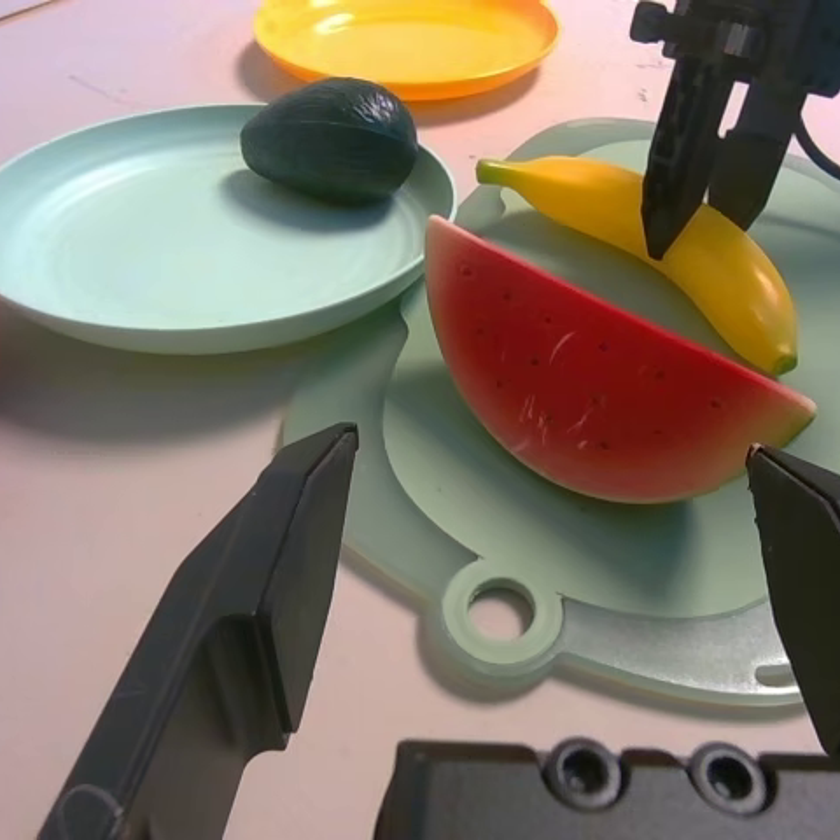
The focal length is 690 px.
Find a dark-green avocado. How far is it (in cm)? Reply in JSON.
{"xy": [338, 139], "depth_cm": 29.4}
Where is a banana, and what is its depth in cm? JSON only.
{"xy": [594, 196], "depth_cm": 29.7}
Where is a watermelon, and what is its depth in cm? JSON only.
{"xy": [613, 406], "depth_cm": 18.3}
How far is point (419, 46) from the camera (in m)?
0.461
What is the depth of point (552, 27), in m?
0.453
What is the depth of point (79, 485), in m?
0.212
